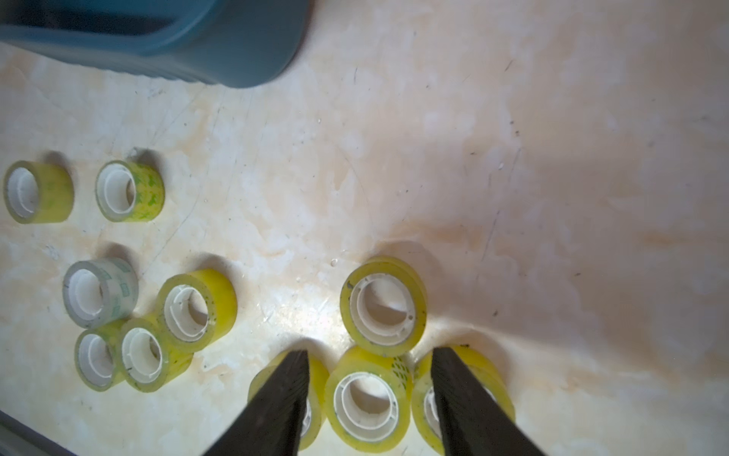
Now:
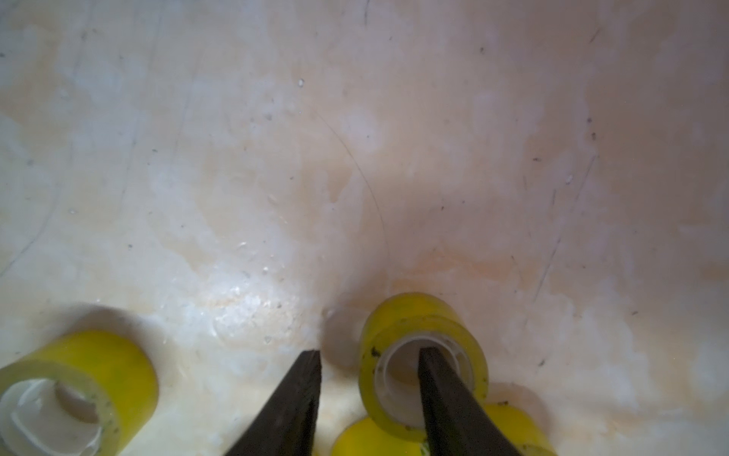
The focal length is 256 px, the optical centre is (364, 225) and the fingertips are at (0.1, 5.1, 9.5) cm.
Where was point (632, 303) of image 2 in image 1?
[573, 265]
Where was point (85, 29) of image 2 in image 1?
[219, 107]
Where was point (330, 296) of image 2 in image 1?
[335, 252]
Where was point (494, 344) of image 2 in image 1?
[453, 293]
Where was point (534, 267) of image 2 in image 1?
[479, 233]
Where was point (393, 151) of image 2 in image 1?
[373, 156]
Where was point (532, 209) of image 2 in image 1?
[473, 189]
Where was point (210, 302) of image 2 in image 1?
[267, 253]
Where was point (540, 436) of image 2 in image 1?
[501, 381]
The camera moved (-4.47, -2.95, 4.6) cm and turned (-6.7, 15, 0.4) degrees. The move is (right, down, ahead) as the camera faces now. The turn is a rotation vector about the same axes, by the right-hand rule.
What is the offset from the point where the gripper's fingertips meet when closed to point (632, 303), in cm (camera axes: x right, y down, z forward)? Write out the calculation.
Same point in image 1: (573, 265)
Lens distortion: small
With the camera's turn undone = (573, 265) rotated by (6.7, -15, -0.4) degrees = (478, 230)
Parallax in x = 478 − 632 = -154 px
Pixels from centre = 478 − 364 = 114 px
Depth = (focal length × move right − pixels from centre × move ahead) ÷ parallax = (256 × (-4.47) − 114 × 4.6) ÷ (-154) = (-1144.32 − 524.4) ÷ (-154) = -1668.72 ÷ (-154) = 10.8 cm
Right of the camera ≈ 11.4 cm
Down from the camera ≈ 3.1 cm
From the fingertips = (right, down, depth) − fingertips = (11.4, 3.1, 10.8) − (0.1, 5.1, 9.5) = (11.3, -2.0, 1.3) cm
If I closed now, would that point be between the fingertips? no
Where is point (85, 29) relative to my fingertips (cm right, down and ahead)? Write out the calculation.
Same point in image 1: (219, 107)
Lens distortion: small
With the camera's turn undone = (219, 107) rotated by (6.7, -15, -0.4) degrees = (94, 36)
Parallax in x = 94 − 85 = 9 px, too small to triangulate
Estimated depth ≈ 8.7 cm
Right of the camera ≈ -9.6 cm
Down from the camera ≈ -6.2 cm
From the fingertips = (right, down, depth) − fingertips = (-9.6, -6.2, 8.7) − (0.1, 5.1, 9.5) = (-9.7, -11.3, -0.8) cm
If I closed now, would that point be between the fingertips? no
